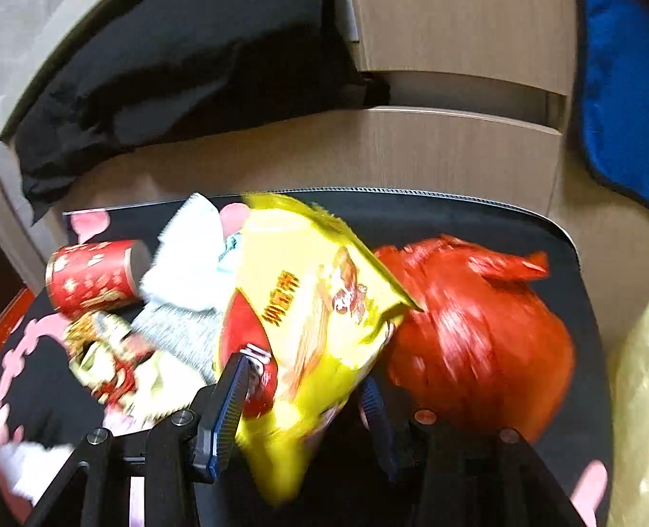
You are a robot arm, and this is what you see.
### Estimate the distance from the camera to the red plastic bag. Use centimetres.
8.7

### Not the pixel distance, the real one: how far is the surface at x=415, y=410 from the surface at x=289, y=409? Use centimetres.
4.2

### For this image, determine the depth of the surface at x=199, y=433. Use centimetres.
6.5

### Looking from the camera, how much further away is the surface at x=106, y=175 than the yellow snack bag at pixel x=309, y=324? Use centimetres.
22.2

